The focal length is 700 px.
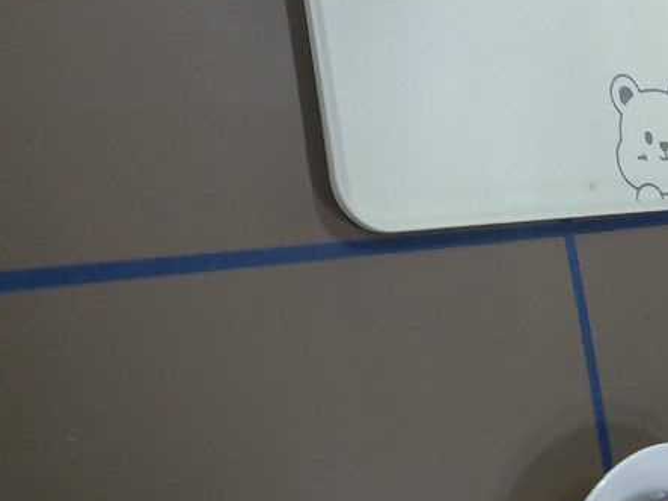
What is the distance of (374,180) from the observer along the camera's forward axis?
0.421 meters

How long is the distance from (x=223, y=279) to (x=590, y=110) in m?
0.315

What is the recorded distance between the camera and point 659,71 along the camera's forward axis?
0.570 m

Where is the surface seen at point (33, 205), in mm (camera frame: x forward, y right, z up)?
(333, -141, 21)

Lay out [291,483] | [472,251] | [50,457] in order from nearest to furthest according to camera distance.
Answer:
[50,457] → [291,483] → [472,251]

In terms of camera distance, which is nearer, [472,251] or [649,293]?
[472,251]

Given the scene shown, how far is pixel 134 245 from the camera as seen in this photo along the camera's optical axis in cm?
35.1

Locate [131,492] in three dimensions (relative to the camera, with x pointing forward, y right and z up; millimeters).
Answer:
(329, -95, -114)

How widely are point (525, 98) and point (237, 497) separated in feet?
1.071

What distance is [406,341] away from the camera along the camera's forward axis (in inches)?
16.33

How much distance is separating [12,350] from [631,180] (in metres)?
0.438

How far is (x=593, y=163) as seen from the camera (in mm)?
514

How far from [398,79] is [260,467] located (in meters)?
0.247

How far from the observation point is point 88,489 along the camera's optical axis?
32.1cm

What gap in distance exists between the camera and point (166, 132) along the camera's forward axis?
14.54 inches

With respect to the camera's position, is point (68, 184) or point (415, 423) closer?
point (68, 184)

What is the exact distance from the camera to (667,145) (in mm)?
557

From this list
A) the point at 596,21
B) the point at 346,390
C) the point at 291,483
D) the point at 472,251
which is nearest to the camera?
the point at 291,483

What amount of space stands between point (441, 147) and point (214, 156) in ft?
0.495

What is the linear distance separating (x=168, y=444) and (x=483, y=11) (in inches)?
13.80

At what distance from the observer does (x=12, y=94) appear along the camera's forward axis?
338 millimetres

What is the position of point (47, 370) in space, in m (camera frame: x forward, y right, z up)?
(0.323, -0.131, -0.055)

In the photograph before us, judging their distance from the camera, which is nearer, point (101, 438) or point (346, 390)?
point (101, 438)
